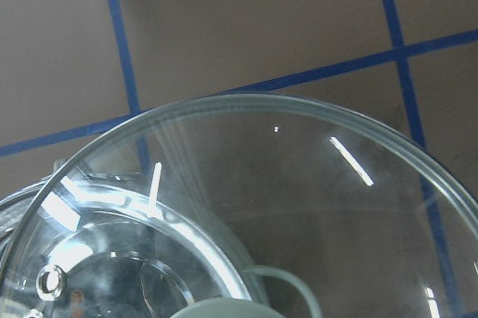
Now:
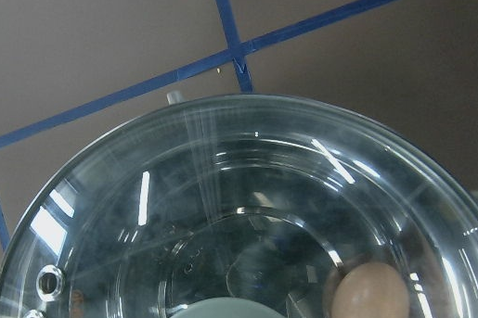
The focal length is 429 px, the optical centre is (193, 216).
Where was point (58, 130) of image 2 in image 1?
out of view
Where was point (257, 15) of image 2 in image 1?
[155, 89]
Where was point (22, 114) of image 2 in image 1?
out of view
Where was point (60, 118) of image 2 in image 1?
out of view
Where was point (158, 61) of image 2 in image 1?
[72, 117]
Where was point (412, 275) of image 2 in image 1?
out of view
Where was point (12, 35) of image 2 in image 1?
out of view
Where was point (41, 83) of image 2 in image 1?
out of view
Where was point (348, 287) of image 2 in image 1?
out of view
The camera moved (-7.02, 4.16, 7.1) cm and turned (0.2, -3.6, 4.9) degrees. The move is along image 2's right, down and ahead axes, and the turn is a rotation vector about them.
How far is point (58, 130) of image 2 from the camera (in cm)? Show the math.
In image 1: out of view, so can't triangulate
Depth: about 37.1 cm
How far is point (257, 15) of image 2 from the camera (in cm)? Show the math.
In image 1: (155, 89)
Lens distortion: small
With the camera's turn undone = (155, 89) rotated by (-0.2, 3.6, -4.9) degrees = (171, 94)
Parallax in x = 171 - 257 = -86 px
Pixels from centre = 171 - 193 = -22 px
Depth = (focal length * move right - pixels from centre * move ahead) / parallax = (429 * (-7.02) - (-22) * 7.1) / (-86) = (-3011.58 - (-156.2)) / (-86) = -2855.38 / (-86) = 33.2 cm
